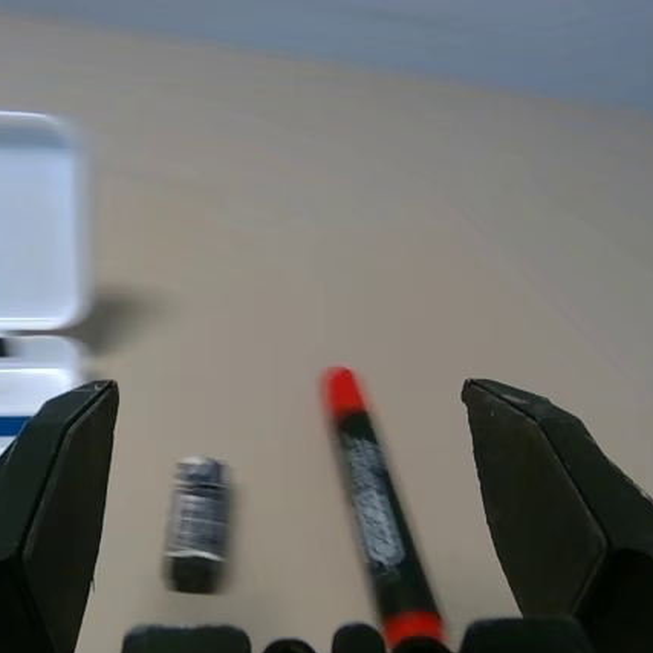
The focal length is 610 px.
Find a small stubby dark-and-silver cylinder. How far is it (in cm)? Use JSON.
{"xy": [201, 503], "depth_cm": 20.3}
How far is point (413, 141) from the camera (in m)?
0.605
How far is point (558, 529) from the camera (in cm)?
8.5
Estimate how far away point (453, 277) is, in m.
0.371
